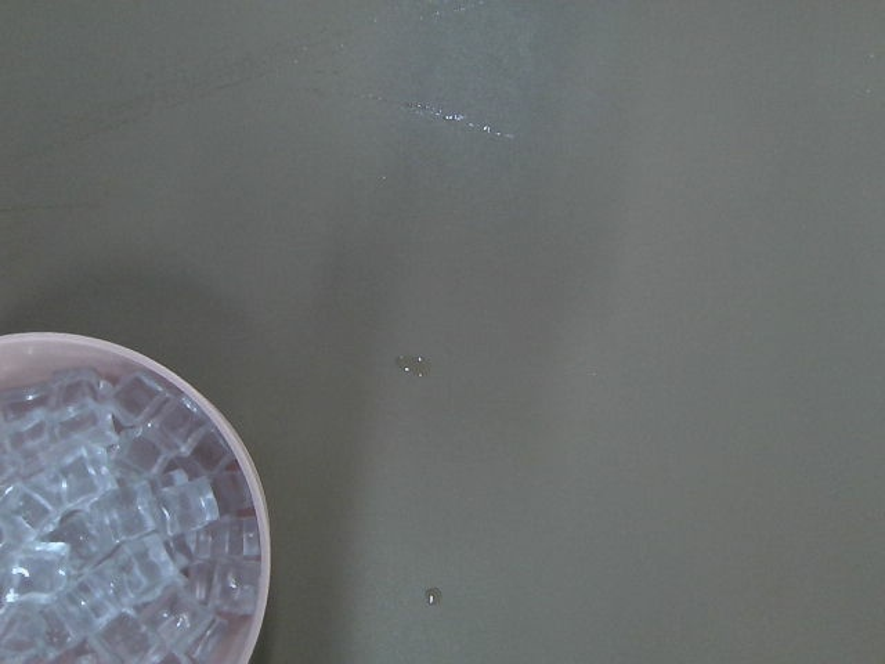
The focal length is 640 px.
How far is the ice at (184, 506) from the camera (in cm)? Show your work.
Actual size ≈ 2.5 cm
Edges: (163, 513), (215, 498)
Apparent size = √((215 - 163)² + (513 - 498)²) = 54 px
Distance = focal length · actual size / apparent size = 640 · 2.5 / 54 = 29.6 cm
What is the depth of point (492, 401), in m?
0.382
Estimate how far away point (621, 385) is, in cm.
38.7
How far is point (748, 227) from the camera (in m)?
0.400
